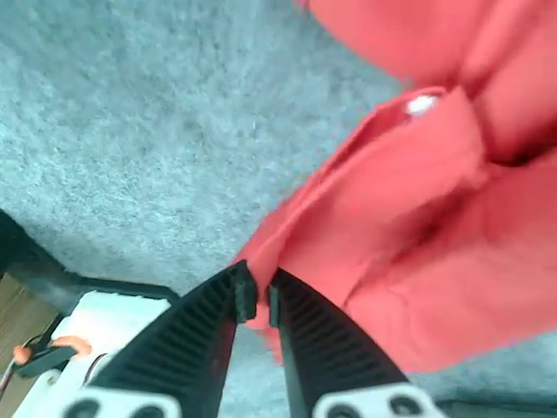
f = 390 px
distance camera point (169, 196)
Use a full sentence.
Point (169, 196) has a depth from the camera of 19.2 centimeters.
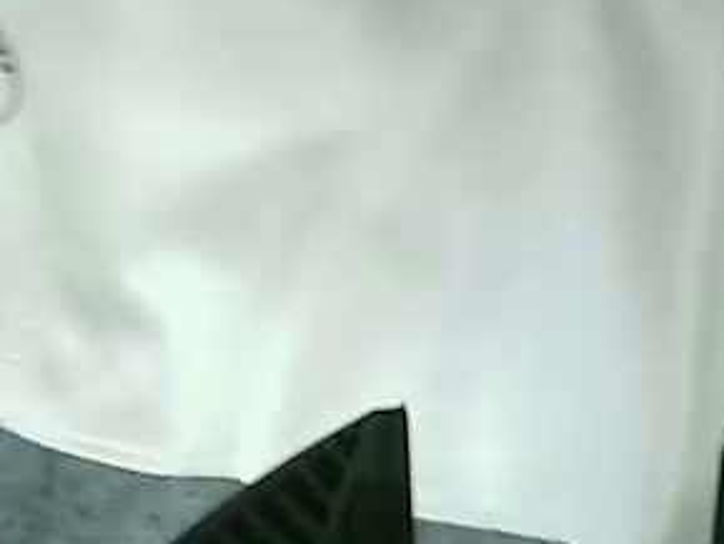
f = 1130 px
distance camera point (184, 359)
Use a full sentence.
Point (184, 359) has a depth from the camera of 21.6 centimeters.
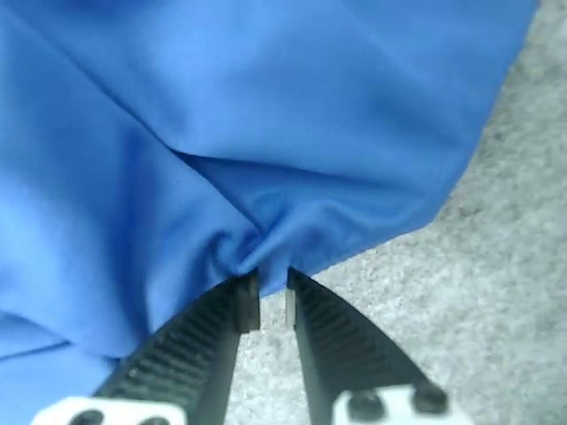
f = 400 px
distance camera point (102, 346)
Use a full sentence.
Point (102, 346) has a depth from the camera of 9.1 centimeters.
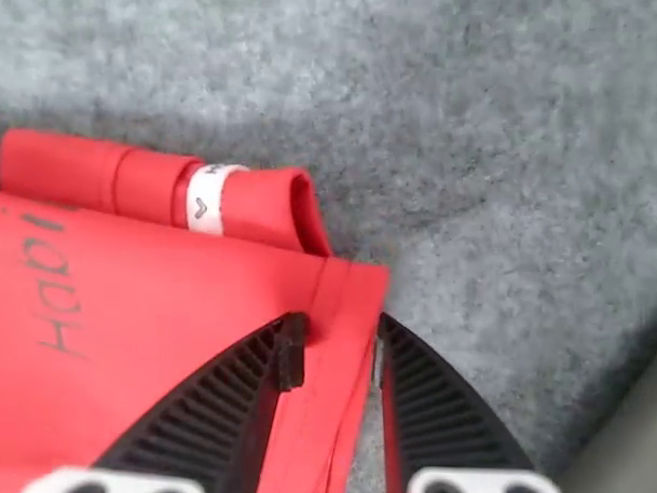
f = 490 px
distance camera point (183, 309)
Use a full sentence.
Point (183, 309) has a depth from the camera of 13.9 centimeters.
